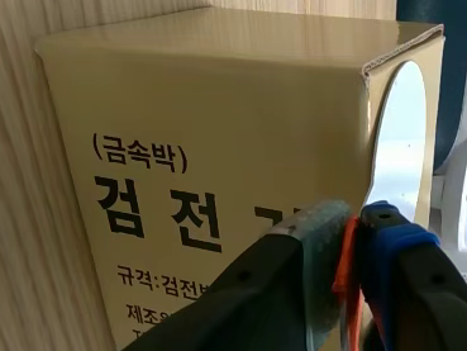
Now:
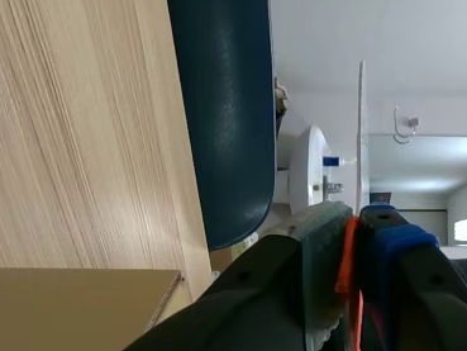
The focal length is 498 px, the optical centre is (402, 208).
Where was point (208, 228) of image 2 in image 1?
hidden
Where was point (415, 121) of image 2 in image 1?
out of view
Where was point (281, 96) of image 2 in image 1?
hidden
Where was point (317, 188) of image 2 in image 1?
out of view
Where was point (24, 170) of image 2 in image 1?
out of view
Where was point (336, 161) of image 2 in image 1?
out of view
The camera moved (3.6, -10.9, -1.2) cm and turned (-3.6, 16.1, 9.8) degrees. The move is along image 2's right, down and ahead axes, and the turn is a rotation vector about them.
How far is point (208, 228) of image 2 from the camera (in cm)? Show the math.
Match in image 1: hidden, so can't triangulate
Estimated depth ≈ 58.4 cm
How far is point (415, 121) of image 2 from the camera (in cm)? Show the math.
Match in image 1: out of view, so can't triangulate
Estimated depth ≈ 280.5 cm
